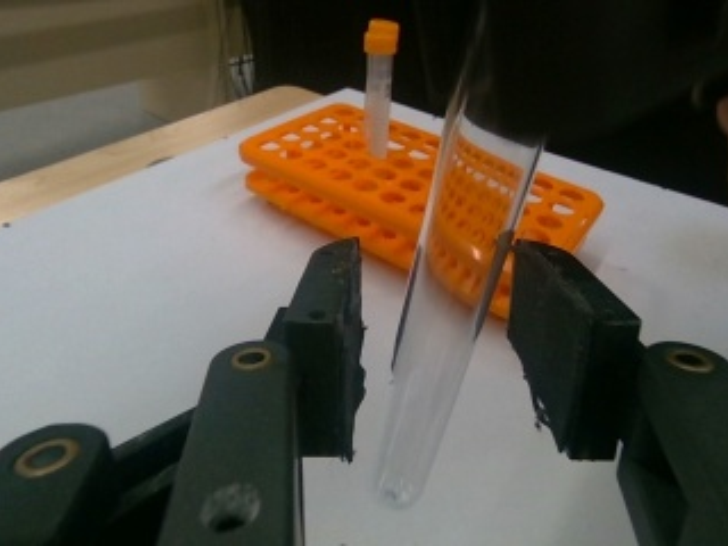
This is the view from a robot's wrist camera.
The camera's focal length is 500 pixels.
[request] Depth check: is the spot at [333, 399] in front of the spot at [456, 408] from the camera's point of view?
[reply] Yes
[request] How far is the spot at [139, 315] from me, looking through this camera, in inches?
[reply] Around 11.5 inches
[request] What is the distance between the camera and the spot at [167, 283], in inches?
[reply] Around 12.5 inches
